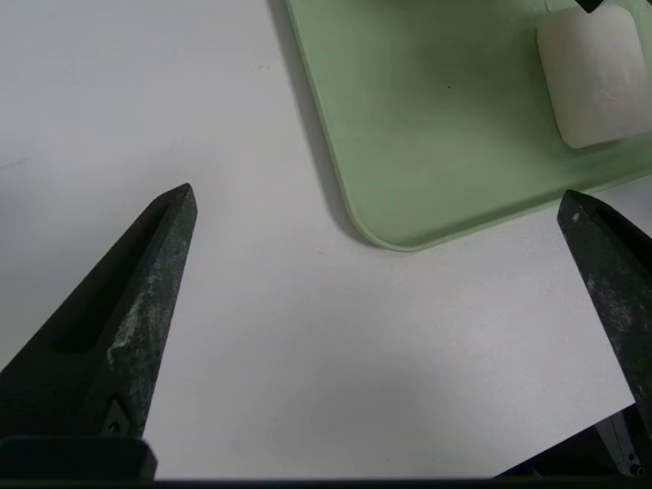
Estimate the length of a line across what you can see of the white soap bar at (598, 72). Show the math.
True size ≈ 6.6 cm
Opposite edges: (546, 86), (645, 61)
Size in the image = √((645 - 546)² + (86 - 61)²) = 102 px
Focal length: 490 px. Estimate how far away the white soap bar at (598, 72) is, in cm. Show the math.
Distance from the camera = focal length × true size / size in the image = 490 × 6.6 / 102 = 31.7 cm
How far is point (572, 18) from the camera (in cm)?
29.5
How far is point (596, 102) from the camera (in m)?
0.29
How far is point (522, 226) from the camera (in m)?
0.30
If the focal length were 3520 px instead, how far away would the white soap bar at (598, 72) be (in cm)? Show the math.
Distance from the camera = focal length × true size / size in the image = 3520 × 6.6 / 102 = 227.8 cm
